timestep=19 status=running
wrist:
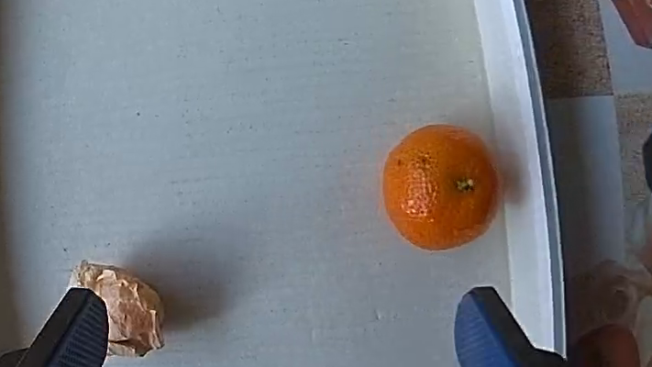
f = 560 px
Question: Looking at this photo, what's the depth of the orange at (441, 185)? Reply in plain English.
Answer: Looking through the camera, the orange at (441, 185) is about 5.9 inches away.

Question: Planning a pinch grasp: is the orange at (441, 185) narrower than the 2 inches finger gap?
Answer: Yes

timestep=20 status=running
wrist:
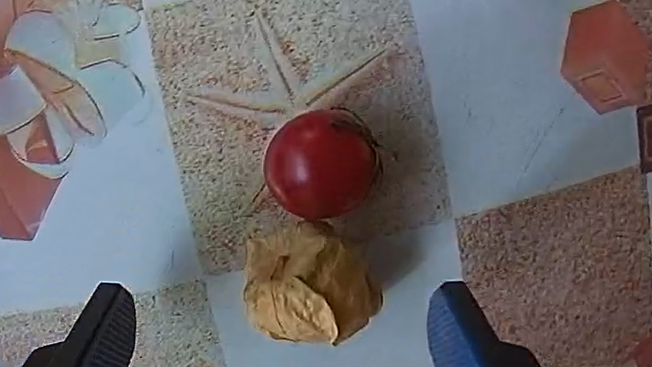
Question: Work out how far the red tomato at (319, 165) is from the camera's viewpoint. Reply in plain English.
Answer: The range from the camera to the red tomato at (319, 165) is 4.3 inches.

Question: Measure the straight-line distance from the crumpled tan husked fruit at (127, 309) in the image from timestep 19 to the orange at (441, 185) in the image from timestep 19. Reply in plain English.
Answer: A string stretched from the crumpled tan husked fruit at (127, 309) in the image from timestep 19 to the orange at (441, 185) in the image from timestep 19 would measure 3.8 inches.

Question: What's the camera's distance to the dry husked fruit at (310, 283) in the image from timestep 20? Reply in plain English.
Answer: Measured from the camera, the dry husked fruit at (310, 283) in the image from timestep 20 is 4.2 inches away.

